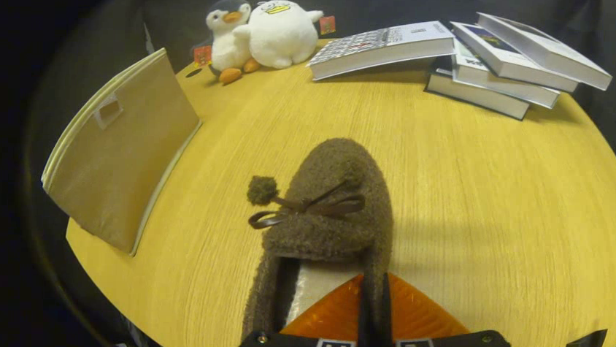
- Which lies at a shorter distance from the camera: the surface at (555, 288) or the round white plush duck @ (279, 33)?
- The surface at (555, 288).
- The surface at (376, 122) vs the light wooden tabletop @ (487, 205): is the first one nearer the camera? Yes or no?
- No.
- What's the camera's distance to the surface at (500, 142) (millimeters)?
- 219 millimeters.
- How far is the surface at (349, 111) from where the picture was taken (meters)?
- 0.315 meters.
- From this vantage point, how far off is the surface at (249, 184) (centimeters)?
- 27.6 centimeters.
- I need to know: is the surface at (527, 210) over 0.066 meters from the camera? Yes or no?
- Yes.
